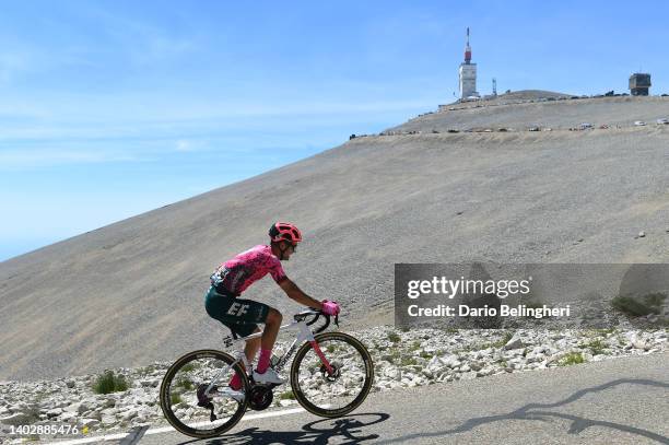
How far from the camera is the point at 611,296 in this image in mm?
12195

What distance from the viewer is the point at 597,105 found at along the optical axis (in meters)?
59.0

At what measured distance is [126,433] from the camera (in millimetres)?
6059

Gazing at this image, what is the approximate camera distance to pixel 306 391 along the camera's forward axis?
6594 mm

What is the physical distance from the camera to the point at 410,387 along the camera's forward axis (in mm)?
7121

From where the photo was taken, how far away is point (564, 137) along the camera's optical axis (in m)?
40.6

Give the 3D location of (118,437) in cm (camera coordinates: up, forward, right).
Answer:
(-213, 590, -213)

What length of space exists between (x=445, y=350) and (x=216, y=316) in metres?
4.69

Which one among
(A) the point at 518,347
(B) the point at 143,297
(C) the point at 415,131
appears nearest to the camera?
(A) the point at 518,347

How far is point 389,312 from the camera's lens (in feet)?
52.6

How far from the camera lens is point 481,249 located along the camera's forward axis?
19.2m

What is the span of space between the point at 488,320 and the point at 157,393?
694 centimetres

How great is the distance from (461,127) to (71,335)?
44.2 m

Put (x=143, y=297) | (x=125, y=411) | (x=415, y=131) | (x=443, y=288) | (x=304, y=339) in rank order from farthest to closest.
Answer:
1. (x=415, y=131)
2. (x=143, y=297)
3. (x=443, y=288)
4. (x=125, y=411)
5. (x=304, y=339)

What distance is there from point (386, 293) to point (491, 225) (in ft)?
20.3

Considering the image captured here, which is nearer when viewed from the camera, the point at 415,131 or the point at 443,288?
the point at 443,288

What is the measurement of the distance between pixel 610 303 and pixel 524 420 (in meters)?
7.15

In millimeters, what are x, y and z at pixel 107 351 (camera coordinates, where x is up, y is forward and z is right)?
(-4458, 20625, -7840)

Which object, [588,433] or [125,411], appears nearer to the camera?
[588,433]

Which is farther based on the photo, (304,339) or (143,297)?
(143,297)

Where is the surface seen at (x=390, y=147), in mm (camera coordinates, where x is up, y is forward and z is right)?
(6521, 51594, 4867)

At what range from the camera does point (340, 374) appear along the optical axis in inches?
244

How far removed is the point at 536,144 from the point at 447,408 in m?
37.4
